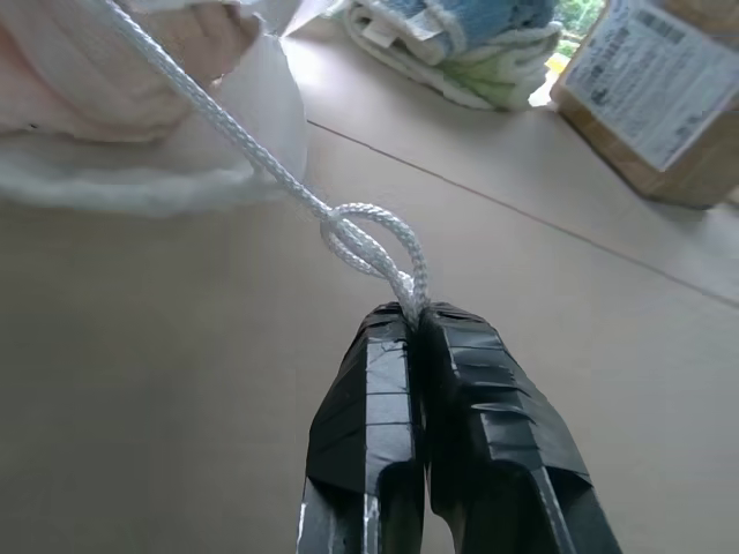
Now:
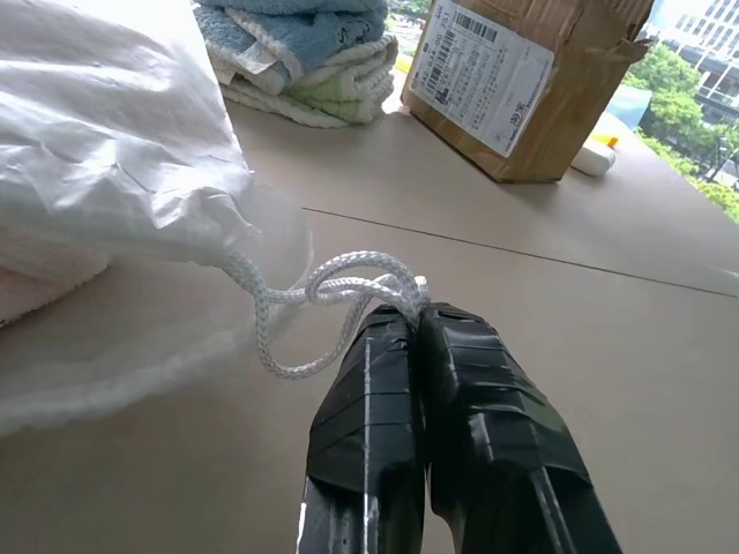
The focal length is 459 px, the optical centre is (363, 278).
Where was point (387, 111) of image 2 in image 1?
[533, 104]
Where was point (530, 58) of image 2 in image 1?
[719, 67]
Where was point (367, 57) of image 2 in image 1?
[531, 42]
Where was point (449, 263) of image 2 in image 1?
[586, 266]
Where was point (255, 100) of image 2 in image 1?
[408, 69]
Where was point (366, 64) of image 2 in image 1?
[527, 49]
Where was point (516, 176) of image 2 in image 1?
[668, 194]
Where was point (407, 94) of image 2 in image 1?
[558, 90]
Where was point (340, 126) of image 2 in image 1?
[486, 108]
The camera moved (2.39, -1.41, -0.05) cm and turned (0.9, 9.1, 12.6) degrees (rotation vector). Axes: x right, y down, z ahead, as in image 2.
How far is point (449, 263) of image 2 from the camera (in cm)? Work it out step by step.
Match in image 1: (586, 266)
Lens distortion: small
With the camera's turn undone = (586, 266) rotated by (-0.9, -9.1, -12.6) degrees = (495, 236)
Shift in x = 495 - 449 = 46 px
Pixels from centre = 495 - 363 = 132 px
Depth = (focal length * move right - pixels from centre * move ahead) / shift = (459 * 2.39 - 132 * (-0.05)) / 46 = (1097.01 - (-6.6)) / 46 = 1103.61 / 46 = 24.0 cm
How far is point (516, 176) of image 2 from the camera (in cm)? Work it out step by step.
Match in image 1: (668, 194)
Lens distortion: small
With the camera's turn undone = (668, 194) rotated by (-0.9, -9.1, -12.6) degrees = (550, 156)
Shift in x = 550 - 516 = 34 px
Pixels from centre = 550 - 363 = 187 px
Depth = (focal length * move right - pixels from centre * move ahead) / shift = (459 * 2.39 - 187 * (-0.05)) / 34 = (1097.01 - (-9.35)) / 34 = 1106.36 / 34 = 32.5 cm
